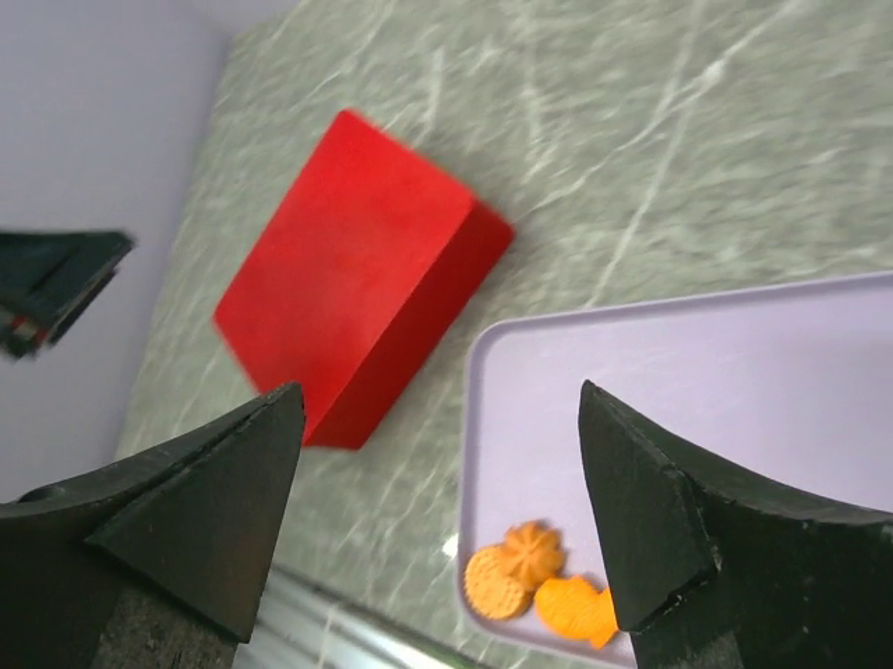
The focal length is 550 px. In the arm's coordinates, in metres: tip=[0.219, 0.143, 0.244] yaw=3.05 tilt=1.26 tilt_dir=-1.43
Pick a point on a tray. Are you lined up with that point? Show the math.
Tray: pixel (698, 377)
Spot straight below the gripper: (680, 458)
Offset right in the image ≈ 0.017 m
Offset up in the image ≈ 0.048 m
Image right, in the arm's axes = (cos(yaw), sin(yaw)) = (cos(3.05), sin(3.05)) = (-0.996, 0.091)
Image up, in the arm's axes = (-sin(yaw), cos(yaw)) = (-0.091, -0.996)
Move = offset right × image right + offset up × image up = 0.017 × (-0.996, 0.091) + 0.048 × (-0.091, -0.996) = (-0.021, -0.046) m
Target = tip + move = (0.219, 0.143) + (-0.021, -0.046) = (0.198, 0.097) m
Length of the move = √((-0.021)² + (-0.046)²) = 0.051 m
Lined up (within 0.02 m)? 0.051 ≥ 0.02, so no
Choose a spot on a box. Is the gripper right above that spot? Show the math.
Box: pixel (349, 266)
Spot straight below the gripper: (680, 458)
Offset right in the image ≈ -0.223 m
Offset up in the image ≈ 0.158 m
Image right, in the arm's axes = (cos(yaw), sin(yaw)) = (cos(3.05), sin(3.05)) = (-0.996, 0.091)
Image up, in the arm's axes = (-sin(yaw), cos(yaw)) = (-0.091, -0.996)
Move = offset right × image right + offset up × image up = -0.223 × (-0.996, 0.091) + 0.158 × (-0.091, -0.996) = (0.208, -0.178) m
Target = tip + move = (0.219, 0.143) + (0.208, -0.178) = (0.427, -0.035) m
Length of the move = √(0.208² + (-0.178)²) = 0.274 m
Lined up (within 0.02 m)? 0.274 ≥ 0.02, so no
